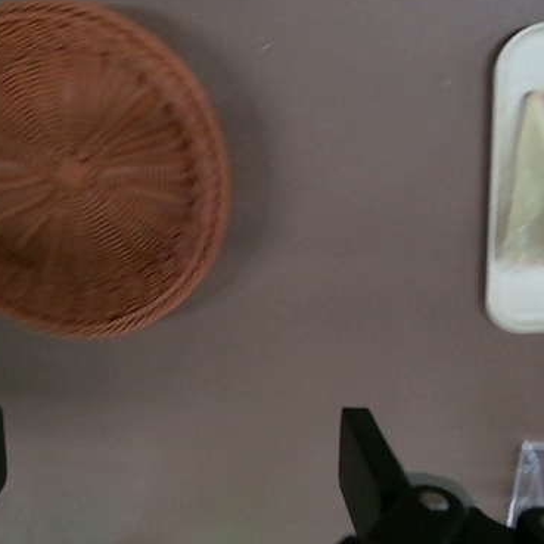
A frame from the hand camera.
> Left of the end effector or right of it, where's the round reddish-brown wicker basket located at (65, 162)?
left
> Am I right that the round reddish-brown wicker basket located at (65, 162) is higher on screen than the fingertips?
yes
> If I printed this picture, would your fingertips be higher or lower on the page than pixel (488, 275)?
lower
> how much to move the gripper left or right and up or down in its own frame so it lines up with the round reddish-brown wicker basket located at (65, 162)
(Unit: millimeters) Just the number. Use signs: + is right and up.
(-126, 56)
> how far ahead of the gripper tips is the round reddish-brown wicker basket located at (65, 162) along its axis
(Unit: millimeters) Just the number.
372
